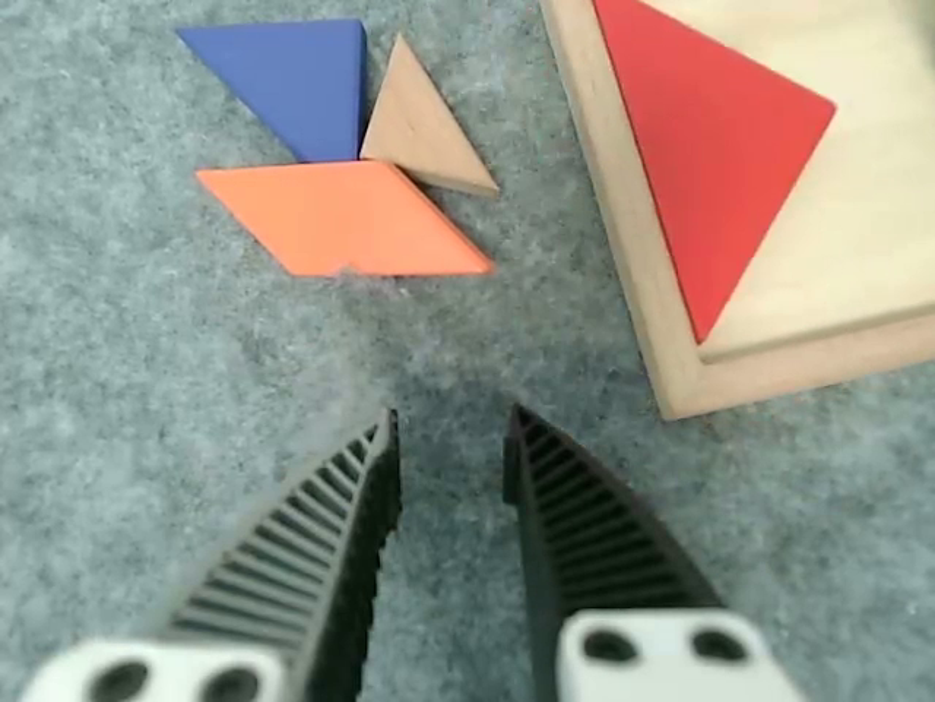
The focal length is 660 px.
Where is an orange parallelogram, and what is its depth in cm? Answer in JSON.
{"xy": [344, 220], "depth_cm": 14.5}
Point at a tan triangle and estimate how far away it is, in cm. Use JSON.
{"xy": [417, 135], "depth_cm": 15.1}
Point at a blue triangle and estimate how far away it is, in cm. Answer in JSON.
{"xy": [294, 66], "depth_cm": 15.5}
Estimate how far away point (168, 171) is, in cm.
15.9
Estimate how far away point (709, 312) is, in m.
0.138
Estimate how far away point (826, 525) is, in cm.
13.7
